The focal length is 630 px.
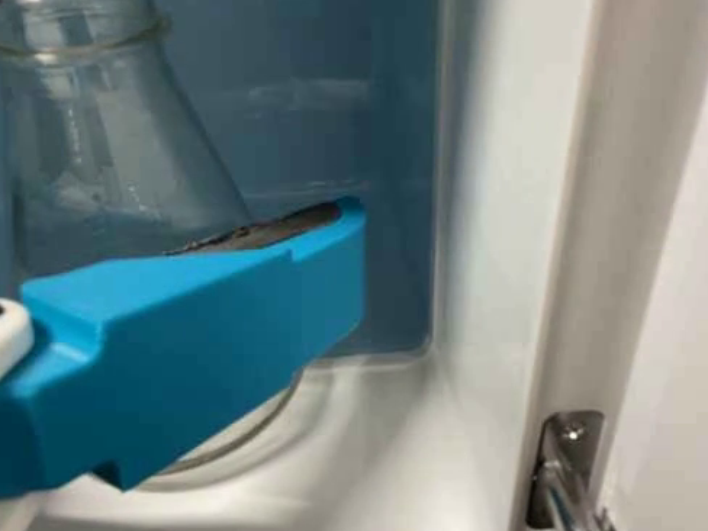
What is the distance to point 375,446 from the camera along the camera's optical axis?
17.8 cm

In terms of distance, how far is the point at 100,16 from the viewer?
123 mm

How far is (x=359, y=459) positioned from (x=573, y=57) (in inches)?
4.88

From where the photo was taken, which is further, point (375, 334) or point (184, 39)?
point (184, 39)

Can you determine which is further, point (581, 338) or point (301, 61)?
point (301, 61)

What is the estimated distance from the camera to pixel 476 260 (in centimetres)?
14.4

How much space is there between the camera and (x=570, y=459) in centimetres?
11.8

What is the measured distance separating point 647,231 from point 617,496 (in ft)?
0.163

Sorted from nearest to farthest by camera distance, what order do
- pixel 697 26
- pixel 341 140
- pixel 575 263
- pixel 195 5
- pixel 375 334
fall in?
pixel 697 26 → pixel 575 263 → pixel 375 334 → pixel 195 5 → pixel 341 140

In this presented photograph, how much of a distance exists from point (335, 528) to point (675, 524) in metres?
0.083

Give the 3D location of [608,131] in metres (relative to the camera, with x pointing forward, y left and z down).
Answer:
(0.087, -0.035, -0.018)

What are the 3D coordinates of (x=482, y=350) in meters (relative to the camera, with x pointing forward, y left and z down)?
(0.144, -0.030, 0.020)

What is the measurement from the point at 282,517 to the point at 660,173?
0.121 m

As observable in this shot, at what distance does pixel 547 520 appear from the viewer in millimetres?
130

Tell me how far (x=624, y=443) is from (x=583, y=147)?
0.052 meters

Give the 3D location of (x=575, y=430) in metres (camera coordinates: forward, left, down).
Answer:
(0.116, -0.041, 0.031)

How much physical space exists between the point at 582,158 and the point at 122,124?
0.295 ft

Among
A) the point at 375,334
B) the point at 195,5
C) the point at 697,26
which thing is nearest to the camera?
the point at 697,26

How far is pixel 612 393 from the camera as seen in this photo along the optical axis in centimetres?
10.8

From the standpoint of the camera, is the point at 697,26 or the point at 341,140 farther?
the point at 341,140

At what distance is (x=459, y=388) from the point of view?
16.7 cm

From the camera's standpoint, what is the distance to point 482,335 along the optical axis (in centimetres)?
14.3

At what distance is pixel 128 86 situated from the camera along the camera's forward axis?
130 mm
